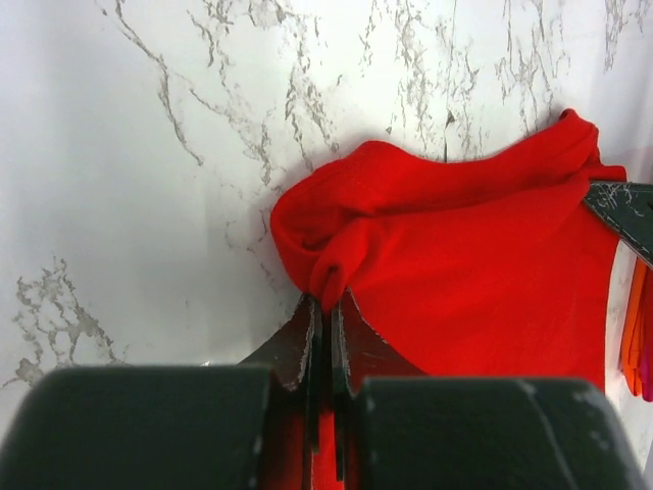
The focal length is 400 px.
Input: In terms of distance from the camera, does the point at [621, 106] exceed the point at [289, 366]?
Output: Yes.
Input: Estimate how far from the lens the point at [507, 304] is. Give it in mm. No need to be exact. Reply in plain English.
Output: The point at [507, 304] sits about 216 mm away.
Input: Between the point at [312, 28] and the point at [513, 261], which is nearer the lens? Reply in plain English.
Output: The point at [312, 28], I think.
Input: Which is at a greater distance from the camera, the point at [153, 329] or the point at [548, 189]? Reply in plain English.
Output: The more distant is the point at [548, 189].
